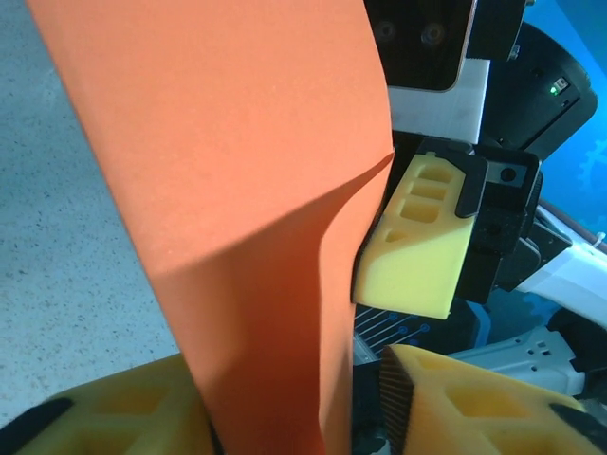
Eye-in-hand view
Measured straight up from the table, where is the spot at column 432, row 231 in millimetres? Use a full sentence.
Measured up from the table, the spot at column 432, row 231 is at 331 mm.
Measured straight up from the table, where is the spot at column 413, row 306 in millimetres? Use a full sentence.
The spot at column 413, row 306 is 315 mm above the table.
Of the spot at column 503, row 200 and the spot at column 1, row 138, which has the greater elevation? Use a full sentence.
The one that's higher is the spot at column 503, row 200.
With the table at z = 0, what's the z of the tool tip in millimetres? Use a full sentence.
The tool tip's height over the table is 291 mm.
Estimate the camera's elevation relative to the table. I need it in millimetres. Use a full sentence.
The lens's height over the table is 344 mm.
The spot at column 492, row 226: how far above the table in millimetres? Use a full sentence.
Relative to the table, the height of the spot at column 492, row 226 is 344 mm.
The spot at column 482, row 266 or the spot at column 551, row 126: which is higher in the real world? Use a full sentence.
Of the spot at column 482, row 266 and the spot at column 551, row 126, the spot at column 551, row 126 is higher.
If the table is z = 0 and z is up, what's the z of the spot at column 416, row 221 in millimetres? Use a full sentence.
The spot at column 416, row 221 is 329 mm above the table.
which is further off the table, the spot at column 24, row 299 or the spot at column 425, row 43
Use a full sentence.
The one that's higher is the spot at column 425, row 43.
